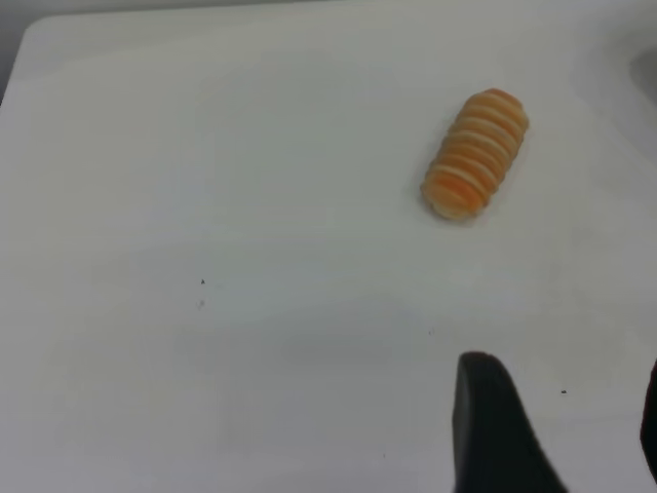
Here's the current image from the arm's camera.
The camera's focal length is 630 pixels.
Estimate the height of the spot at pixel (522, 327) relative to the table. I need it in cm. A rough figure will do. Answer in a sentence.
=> It's 0 cm up.
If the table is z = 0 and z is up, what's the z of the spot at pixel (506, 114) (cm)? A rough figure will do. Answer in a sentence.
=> Its height is 4 cm.
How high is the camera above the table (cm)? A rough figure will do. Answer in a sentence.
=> It's 46 cm up.
